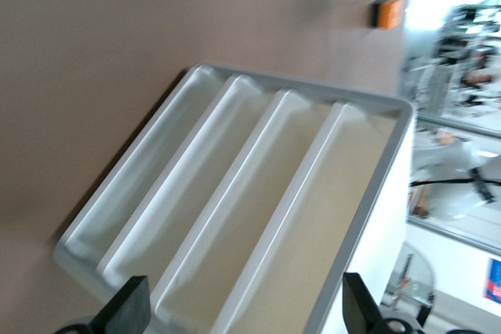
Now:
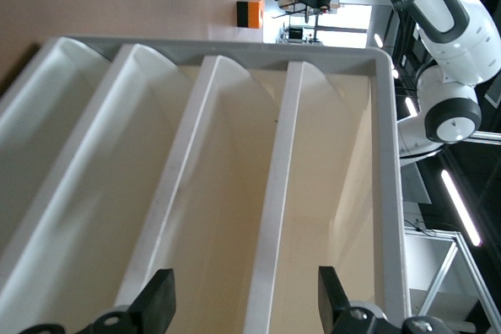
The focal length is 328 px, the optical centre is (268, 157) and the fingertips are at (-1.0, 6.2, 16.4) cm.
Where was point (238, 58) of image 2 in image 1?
[304, 92]
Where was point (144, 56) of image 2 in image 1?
[243, 83]
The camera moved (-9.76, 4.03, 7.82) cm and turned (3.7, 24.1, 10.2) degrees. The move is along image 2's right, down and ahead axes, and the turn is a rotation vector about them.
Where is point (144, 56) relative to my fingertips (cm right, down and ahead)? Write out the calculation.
Match in image 1: (243, 83)
Lens distortion: small
Corrected for the turn = (243, 83) rotated by (-3.7, -24.1, -10.2) degrees = (79, 116)
Disparity in x = 79 − 144 = -65 px
Pixels from centre = 79 − 268 = -189 px
Depth = (focal length × move right − pixels from centre × move ahead) ÷ disparity = (328 × (-9.76) − (-189) × 7.82) ÷ (-65) = (-3201.28 − (-1477.98)) ÷ (-65) = -1723.3 ÷ (-65) = 26.5 cm
Right of the camera = (x − centre x) × depth ÷ focal length = (144 − 268) × 26.5 ÷ 328 = -10.0 cm
Down from the camera = (y − centre y) × depth ÷ focal length = (56 − 157) × 26.5 ÷ 328 = -8.2 cm
From the fingertips = (right, down, depth) − fingertips = (-10.0, -8.2, 26.5) − (-1.0, 6.2, 16.4) = (-9.0, -14.4, 10.1) cm
Would closing now pinch that exact spot? no
